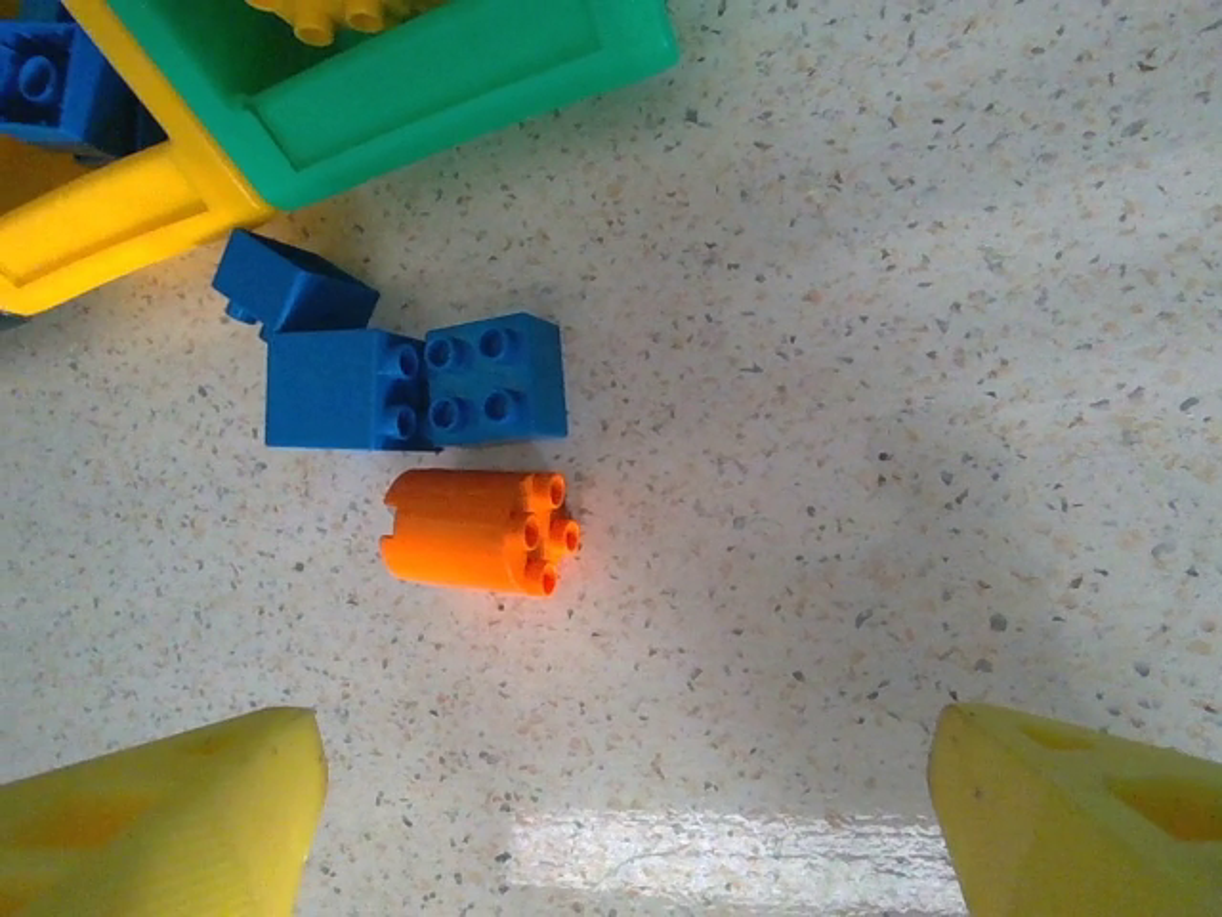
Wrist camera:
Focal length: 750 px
I need to know which of the orange round brick at pixel x=480, y=533 and the blue brick at pixel x=39, y=79 is farther from the camera. Format: JSON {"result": "blue brick"}
How far is it from the orange round brick at pixel x=480, y=533 over to the blue brick at pixel x=39, y=79 in metres? Format: JSON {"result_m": 0.196}
How broad is the orange round brick at pixel x=480, y=533 in metres? Format: JSON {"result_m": 0.030}
real length of the orange round brick at pixel x=480, y=533 in metres? Format: JSON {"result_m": 0.049}
